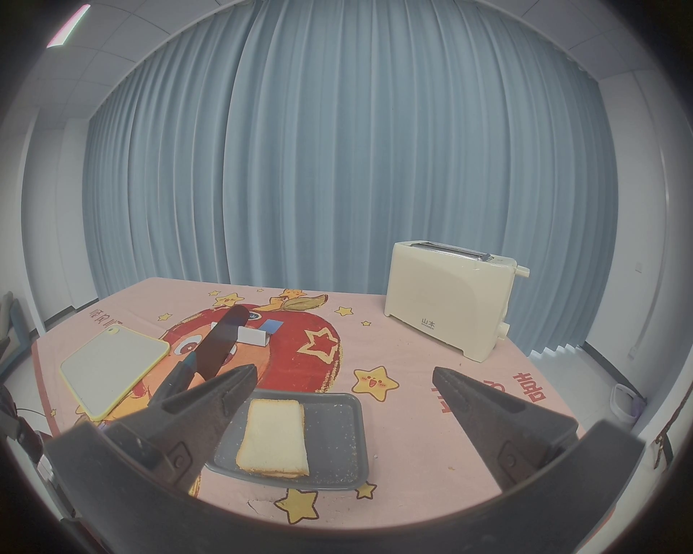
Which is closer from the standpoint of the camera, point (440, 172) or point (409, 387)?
point (409, 387)

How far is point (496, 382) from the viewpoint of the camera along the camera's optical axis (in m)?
0.206

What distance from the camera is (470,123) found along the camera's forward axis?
67.2 cm

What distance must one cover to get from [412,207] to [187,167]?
1368mm

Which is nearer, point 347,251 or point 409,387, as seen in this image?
point 409,387

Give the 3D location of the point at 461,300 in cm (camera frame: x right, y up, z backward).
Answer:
(17.5, -3.5, -25.8)

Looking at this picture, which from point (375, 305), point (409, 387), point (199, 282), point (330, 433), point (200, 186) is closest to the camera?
point (330, 433)

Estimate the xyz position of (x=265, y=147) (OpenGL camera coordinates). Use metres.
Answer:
(-0.419, 0.677, -0.806)

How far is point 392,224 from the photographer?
0.901 m

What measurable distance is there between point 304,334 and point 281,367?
0.085 m

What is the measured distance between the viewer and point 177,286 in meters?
0.493

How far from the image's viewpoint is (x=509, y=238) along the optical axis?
836 millimetres

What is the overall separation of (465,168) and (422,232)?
403 mm

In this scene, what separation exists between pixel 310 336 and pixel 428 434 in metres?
0.234

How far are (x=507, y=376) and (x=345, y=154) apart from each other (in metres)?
0.974

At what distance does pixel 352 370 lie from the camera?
0.819 ft

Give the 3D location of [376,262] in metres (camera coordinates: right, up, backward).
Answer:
(0.152, 0.081, -0.955)

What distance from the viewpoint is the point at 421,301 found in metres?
0.316

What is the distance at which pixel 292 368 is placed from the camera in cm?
24.7

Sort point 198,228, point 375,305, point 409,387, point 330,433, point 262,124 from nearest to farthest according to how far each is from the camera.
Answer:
point 330,433 → point 409,387 → point 375,305 → point 262,124 → point 198,228

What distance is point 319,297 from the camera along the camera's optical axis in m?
0.478

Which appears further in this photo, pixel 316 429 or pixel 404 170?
pixel 404 170

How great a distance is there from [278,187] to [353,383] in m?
0.985
